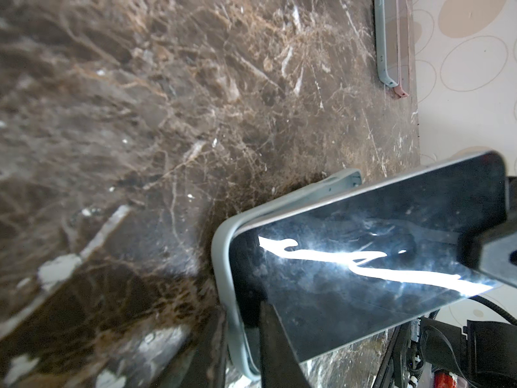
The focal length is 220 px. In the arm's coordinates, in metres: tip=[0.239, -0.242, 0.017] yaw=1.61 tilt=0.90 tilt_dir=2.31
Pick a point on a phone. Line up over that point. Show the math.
Phone: at (352, 263)
Where the gripper would land: (241, 320)
Gap right in the image ≈ 0.042 m
Gap up in the image ≈ 0.021 m
Image right, in the arm's axes = (cos(yaw), sin(yaw)) = (cos(1.61), sin(1.61)) = (-0.039, 0.999)
Image up, in the arm's axes = (-sin(yaw), cos(yaw)) = (-0.999, -0.039)
Move = gap right × image right + gap up × image up = 0.042 × (-0.039, 0.999) + 0.021 × (-0.999, -0.039) = (-0.023, 0.041) m
New position = tip + move = (0.239, -0.242) + (-0.023, 0.041) = (0.216, -0.201) m
Length of the move = √((-0.023)² + 0.041²) = 0.047 m
Already lined up (within 0.02 m)? 0.047 ≥ 0.02, so no
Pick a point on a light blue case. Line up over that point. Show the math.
Light blue case: at (384, 69)
Where the gripper would land: (241, 320)
Gap right in the image ≈ 0.247 m
Gap up in the image ≈ 0.210 m
Image right, in the arm's axes = (cos(yaw), sin(yaw)) = (cos(1.61), sin(1.61)) = (-0.039, 0.999)
Image up, in the arm's axes = (-sin(yaw), cos(yaw)) = (-0.999, -0.039)
Move = gap right × image right + gap up × image up = 0.247 × (-0.039, 0.999) + 0.210 × (-0.999, -0.039) = (-0.219, 0.239) m
New position = tip + move = (0.239, -0.242) + (-0.219, 0.239) = (0.020, -0.003) m
Length of the move = √((-0.219)² + 0.239²) = 0.324 m
Already lined up (within 0.02 m)? 0.324 ≥ 0.02, so no
